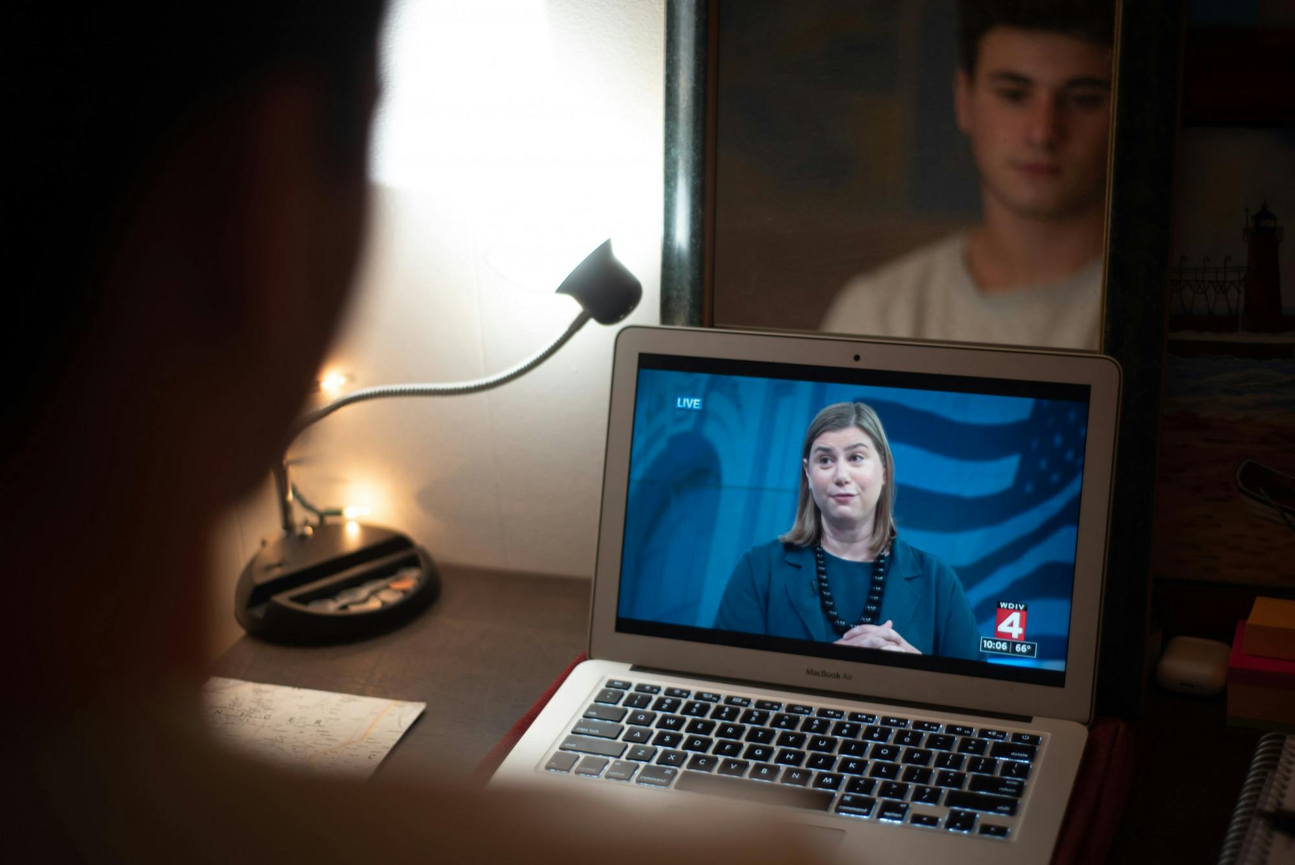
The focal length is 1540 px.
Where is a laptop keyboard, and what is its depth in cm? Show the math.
Location: (804, 757)
Edges: (571, 729), (1025, 784)
Size in pixels = sqrt((1025 - 571)^2 + (784 - 729)^2) = 457 px
Physical size ≈ 27.2 cm
Distance = focal length * physical size / size in pixels = 1540 * 27.2 / 457 = 91.7 cm
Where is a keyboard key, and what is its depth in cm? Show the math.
Location: (756, 790)
Edges: (678, 780), (830, 802)
Size in pixels = sqrt((830 - 678)^2 + (802 - 780)^2) = 154 px
Physical size ≈ 8.8 cm
Distance = focal length * physical size / size in pixels = 1540 * 8.8 / 154 = 88.0 cm
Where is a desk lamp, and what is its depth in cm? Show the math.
Location: (382, 558)
Edges: (261, 636), (615, 259)
Size in pixels = sqrt((615 - 261)^2 + (636 - 259)^2) = 517 px
Physical size ≈ 39.6 cm
Distance = focal length * physical size / size in pixels = 1540 * 39.6 / 517 = 118.0 cm
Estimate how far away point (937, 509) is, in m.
0.965
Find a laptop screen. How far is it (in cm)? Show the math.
Location: (842, 497)
Edges: (628, 490), (1075, 536)
Size in pixels = sqrt((1075 - 628)^2 + (536 - 490)^2) = 449 px
Physical size ≈ 28.6 cm
Distance = focal length * physical size / size in pixels = 1540 * 28.6 / 449 = 98.1 cm
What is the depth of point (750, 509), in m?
1.002
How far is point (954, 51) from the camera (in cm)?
101.8
